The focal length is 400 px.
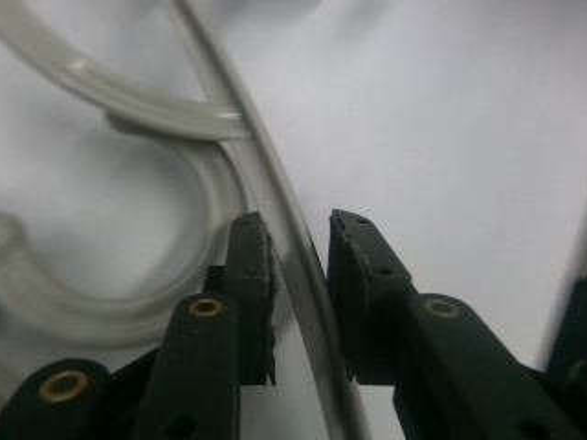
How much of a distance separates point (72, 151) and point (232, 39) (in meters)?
0.070

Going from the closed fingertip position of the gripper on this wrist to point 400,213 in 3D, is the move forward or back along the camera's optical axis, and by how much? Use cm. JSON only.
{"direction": "forward", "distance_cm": 2.4}

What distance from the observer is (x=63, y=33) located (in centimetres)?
11.3

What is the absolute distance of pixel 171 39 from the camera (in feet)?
0.410

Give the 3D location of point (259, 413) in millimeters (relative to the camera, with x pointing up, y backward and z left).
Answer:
(-56, -114, 10)

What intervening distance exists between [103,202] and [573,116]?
0.584 ft

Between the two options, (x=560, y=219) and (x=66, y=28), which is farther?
(x=560, y=219)

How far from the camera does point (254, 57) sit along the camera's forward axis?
139 millimetres

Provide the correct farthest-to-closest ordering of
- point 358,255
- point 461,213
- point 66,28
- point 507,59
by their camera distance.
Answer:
point 507,59
point 461,213
point 66,28
point 358,255

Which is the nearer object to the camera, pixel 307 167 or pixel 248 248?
pixel 248 248

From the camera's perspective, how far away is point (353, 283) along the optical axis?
0.259 ft

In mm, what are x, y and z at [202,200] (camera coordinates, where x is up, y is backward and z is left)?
(5, -111, 26)

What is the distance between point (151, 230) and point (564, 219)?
0.147 metres

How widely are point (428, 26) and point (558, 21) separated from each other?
0.206ft

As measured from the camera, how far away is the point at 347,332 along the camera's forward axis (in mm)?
82

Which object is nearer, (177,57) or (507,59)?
(177,57)

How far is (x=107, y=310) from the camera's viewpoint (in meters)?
0.090

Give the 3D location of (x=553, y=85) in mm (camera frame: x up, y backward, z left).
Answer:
(55, -168, -104)

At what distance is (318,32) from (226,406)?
0.446 feet

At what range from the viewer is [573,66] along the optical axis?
0.568 ft

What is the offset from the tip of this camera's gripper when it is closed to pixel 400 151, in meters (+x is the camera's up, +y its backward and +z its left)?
(0.032, -0.030, -0.036)

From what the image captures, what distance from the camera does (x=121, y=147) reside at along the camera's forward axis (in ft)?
0.340

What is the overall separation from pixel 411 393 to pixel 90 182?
86mm

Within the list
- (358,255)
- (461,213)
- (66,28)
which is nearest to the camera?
(358,255)

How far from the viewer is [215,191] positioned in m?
0.105

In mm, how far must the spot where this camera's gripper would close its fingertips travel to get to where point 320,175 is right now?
31

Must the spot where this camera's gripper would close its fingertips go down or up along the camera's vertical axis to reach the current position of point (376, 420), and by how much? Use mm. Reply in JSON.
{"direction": "down", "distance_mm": 45}
